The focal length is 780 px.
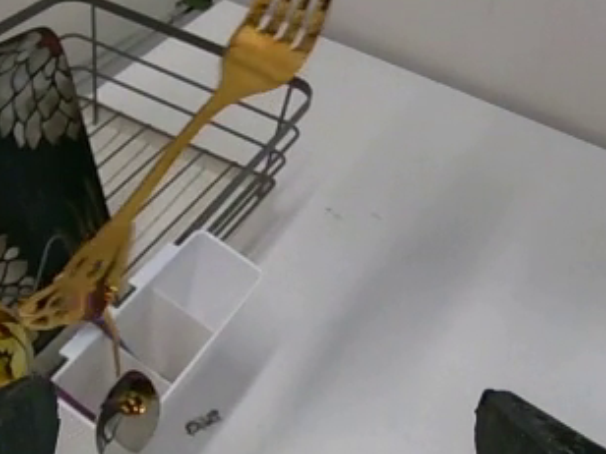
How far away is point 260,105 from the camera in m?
0.852

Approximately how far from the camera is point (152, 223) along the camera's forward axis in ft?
2.137

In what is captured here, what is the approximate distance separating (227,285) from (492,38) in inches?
21.68

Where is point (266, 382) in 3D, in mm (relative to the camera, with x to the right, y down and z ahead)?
(-28, 119, 582)

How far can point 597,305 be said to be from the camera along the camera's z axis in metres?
0.699

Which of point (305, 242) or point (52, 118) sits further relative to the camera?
point (305, 242)

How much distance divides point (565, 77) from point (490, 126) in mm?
95

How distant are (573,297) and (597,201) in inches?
6.21

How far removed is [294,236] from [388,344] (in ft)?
0.462

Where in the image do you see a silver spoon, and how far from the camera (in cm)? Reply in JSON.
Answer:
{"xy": [128, 415], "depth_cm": 32.6}

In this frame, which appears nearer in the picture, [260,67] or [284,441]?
[260,67]

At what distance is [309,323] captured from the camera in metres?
0.633

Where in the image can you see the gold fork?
[180, 136]

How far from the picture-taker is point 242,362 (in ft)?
1.945

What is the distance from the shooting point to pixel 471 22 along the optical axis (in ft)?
2.945

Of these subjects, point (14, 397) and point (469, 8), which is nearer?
point (14, 397)

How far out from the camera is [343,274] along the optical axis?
0.681m

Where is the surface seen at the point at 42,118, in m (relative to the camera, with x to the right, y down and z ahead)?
(-0.161, -0.066, 0.484)

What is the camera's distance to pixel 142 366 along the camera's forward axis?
0.432 metres
